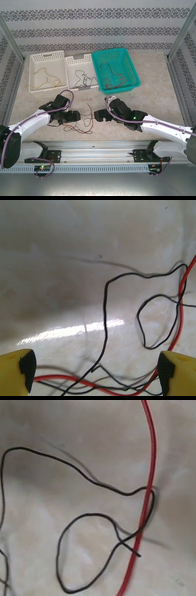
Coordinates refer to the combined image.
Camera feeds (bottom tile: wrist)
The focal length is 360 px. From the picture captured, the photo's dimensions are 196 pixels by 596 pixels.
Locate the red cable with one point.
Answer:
[152, 461]

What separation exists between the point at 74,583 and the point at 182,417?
0.441ft

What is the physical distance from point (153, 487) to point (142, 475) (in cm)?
1.2

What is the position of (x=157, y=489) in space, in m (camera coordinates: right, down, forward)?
(0.039, -0.006, 0.236)

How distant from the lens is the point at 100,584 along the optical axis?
0.240m

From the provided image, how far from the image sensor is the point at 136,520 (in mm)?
238

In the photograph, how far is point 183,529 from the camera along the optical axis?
222 mm

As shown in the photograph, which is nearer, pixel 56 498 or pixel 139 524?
pixel 139 524

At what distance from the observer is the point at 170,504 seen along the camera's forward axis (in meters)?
0.230

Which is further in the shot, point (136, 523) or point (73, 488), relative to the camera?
point (73, 488)

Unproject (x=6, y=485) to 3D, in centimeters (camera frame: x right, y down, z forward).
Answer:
(-7.3, -1.1, 29.8)

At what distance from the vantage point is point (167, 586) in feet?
0.719

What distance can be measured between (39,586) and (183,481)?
4.85 inches

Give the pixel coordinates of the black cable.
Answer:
[81, 551]

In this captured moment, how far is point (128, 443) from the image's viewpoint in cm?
25.5

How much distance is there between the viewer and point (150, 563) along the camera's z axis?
227 mm

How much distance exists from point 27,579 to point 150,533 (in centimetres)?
9.6

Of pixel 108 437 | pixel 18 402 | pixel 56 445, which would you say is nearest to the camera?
pixel 108 437

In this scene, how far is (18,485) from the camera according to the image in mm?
292
